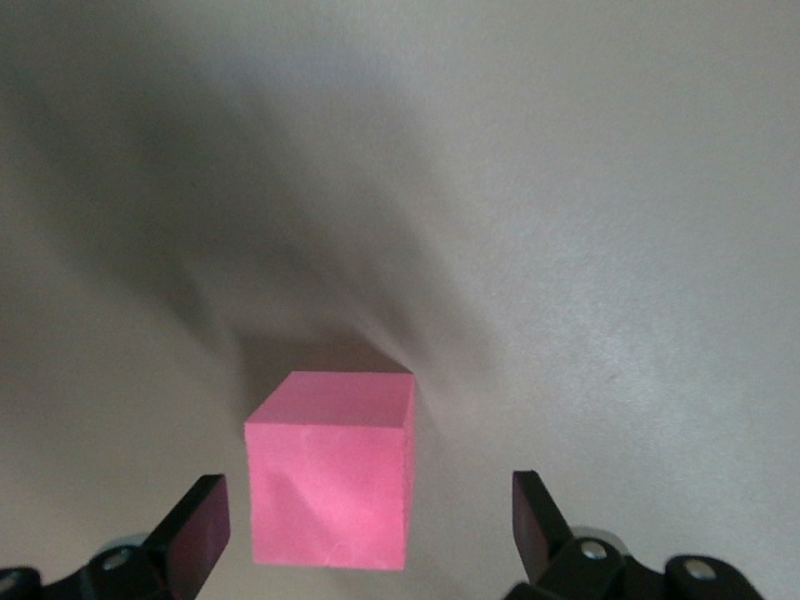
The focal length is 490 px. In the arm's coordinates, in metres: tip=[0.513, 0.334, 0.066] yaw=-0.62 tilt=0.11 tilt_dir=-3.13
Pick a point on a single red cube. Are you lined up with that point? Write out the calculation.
Single red cube: at (331, 484)
Spot straight below the gripper: (375, 460)
Gap right in the picture: about -0.017 m
Gap up in the picture: about -0.009 m
Picture right, in the arm's axes = (cos(yaw), sin(yaw)) = (cos(-0.62), sin(-0.62)) = (0.814, -0.581)
Picture up, in the arm's axes = (-sin(yaw), cos(yaw)) = (0.581, 0.814)
Move = gap right * picture right + gap up * picture up = -0.017 * (0.814, -0.581) + (-0.009) * (0.581, 0.814) = (-0.019, 0.003) m
Goal = tip + move = (0.513, 0.334) + (-0.019, 0.003) = (0.494, 0.337) m
Length of the move = sqrt((-0.019)^2 + 0.003^2) = 0.019 m
Lined up (within 0.02 m)? 0.019 < 0.02, so yes
